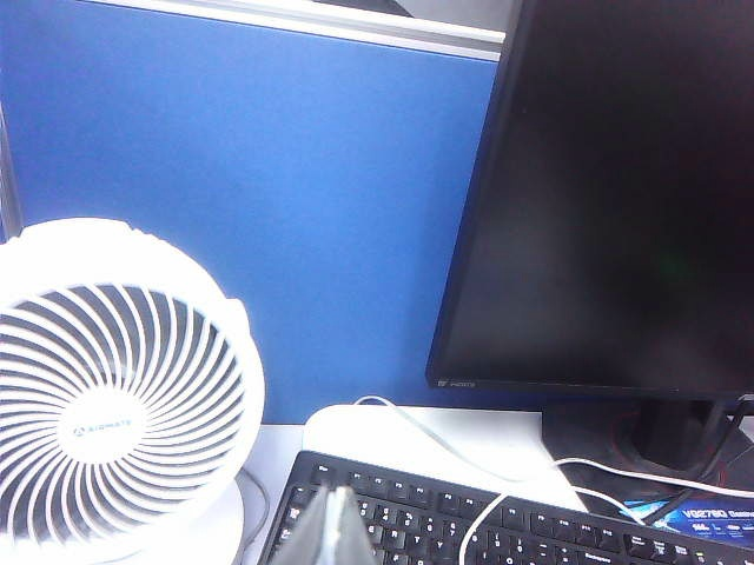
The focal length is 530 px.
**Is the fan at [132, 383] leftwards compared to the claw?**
yes

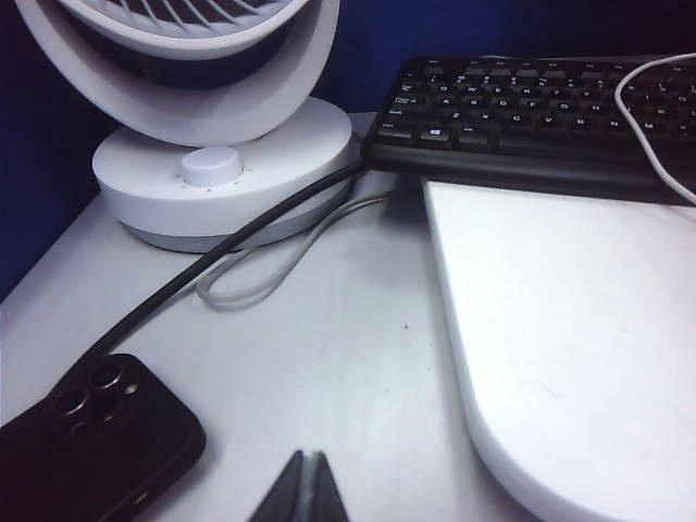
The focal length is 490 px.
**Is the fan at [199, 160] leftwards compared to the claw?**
yes

